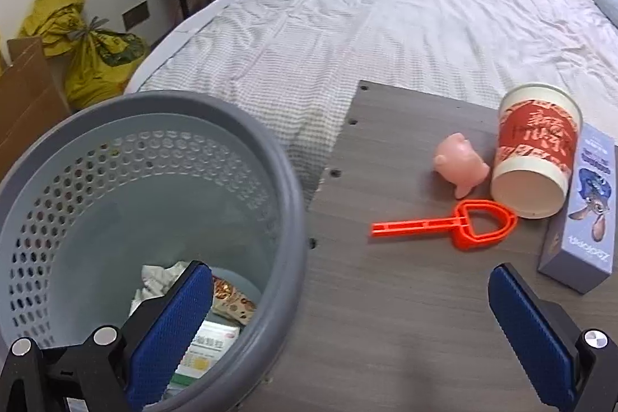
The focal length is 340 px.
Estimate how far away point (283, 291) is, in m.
0.16
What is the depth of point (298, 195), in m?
0.20
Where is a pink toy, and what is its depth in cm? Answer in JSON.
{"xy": [458, 163], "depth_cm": 21.4}
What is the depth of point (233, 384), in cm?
12.8
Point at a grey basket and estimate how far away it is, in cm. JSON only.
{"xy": [162, 179], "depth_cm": 30.7}
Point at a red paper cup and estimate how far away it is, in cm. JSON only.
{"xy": [539, 130], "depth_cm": 20.4}
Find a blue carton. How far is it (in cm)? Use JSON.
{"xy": [576, 257], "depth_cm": 17.3}
